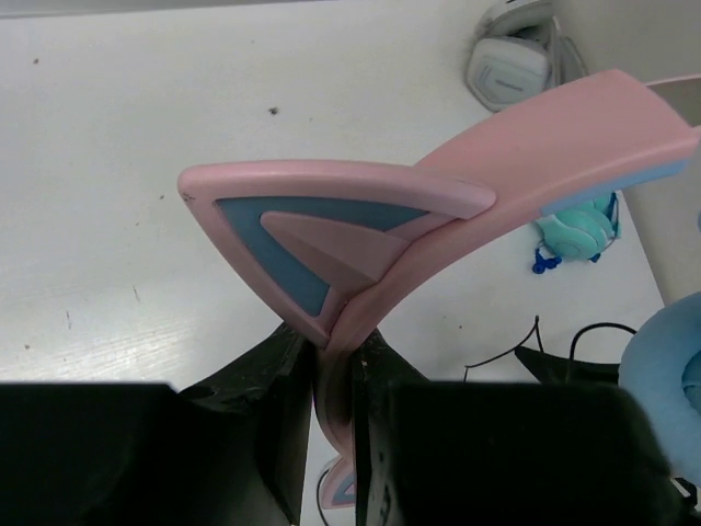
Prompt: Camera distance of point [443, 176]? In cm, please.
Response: 8.0

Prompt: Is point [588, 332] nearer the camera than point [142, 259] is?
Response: no

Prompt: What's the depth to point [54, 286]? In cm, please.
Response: 41.9

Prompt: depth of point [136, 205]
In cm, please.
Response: 45.6

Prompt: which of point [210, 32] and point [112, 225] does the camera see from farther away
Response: point [210, 32]

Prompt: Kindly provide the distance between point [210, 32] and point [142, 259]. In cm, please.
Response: 28.9

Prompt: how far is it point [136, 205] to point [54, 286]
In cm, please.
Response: 11.2

